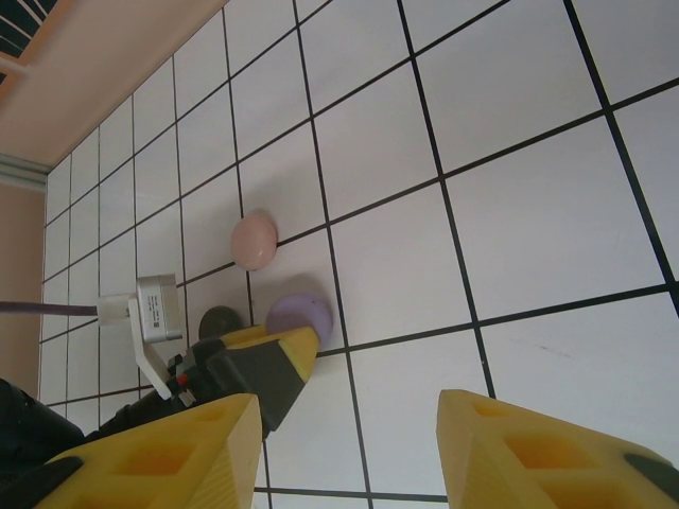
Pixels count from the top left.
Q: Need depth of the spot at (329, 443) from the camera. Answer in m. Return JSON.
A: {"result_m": 0.312}
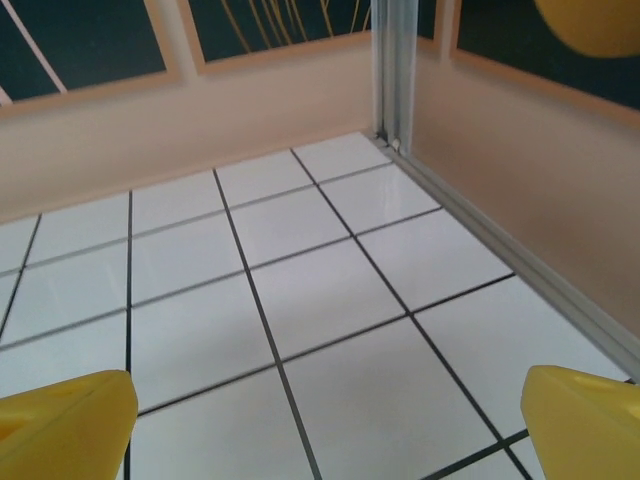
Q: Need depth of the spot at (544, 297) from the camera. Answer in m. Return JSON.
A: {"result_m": 0.285}
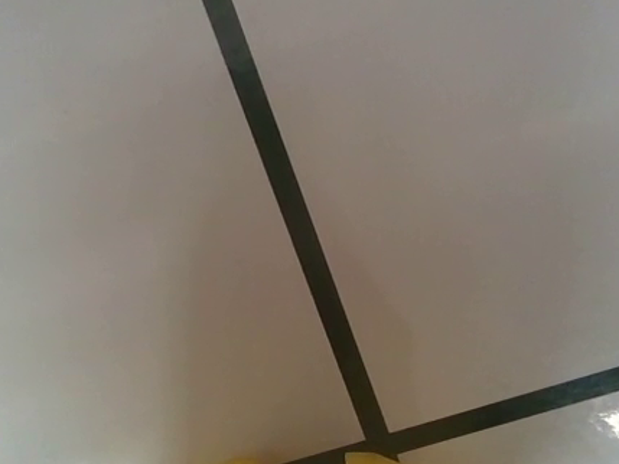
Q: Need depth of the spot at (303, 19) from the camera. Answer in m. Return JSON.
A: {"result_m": 0.081}
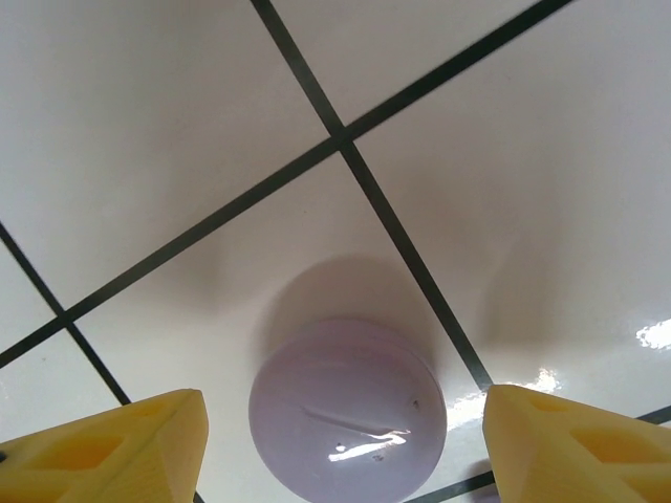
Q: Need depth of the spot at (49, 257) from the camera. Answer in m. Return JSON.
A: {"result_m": 0.121}
